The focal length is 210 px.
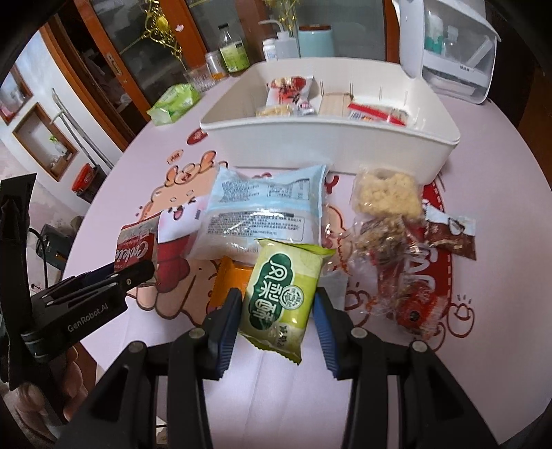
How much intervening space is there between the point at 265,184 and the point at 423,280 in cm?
19.4

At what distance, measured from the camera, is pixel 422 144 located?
6.23 inches

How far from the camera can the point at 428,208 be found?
19.0 cm

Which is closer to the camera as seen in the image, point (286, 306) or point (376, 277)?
point (286, 306)

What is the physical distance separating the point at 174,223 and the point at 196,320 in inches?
5.62

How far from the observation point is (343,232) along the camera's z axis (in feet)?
0.70

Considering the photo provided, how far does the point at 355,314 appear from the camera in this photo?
0.578 ft

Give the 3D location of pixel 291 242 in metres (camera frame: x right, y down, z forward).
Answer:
(0.014, 0.004, 0.194)

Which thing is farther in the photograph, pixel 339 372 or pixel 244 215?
pixel 244 215

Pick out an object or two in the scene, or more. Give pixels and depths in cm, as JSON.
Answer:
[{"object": "orange packet", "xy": [231, 280], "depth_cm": 20.2}, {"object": "green pastry packet", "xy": [285, 294], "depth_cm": 11.3}, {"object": "puffed rice cake", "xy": [386, 193], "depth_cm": 19.4}, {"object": "large pale blue bag", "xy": [266, 211], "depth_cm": 20.6}]

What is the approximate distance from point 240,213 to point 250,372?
0.16 m

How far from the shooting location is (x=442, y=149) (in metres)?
0.15

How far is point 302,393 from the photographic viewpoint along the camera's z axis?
0.501 feet

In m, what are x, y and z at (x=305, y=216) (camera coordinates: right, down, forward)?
(0.028, -0.020, 0.200)

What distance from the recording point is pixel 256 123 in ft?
0.66

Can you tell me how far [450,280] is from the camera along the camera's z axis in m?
0.16

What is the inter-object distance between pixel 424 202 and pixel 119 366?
0.981 feet

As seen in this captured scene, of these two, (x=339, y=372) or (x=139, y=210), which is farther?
(x=139, y=210)
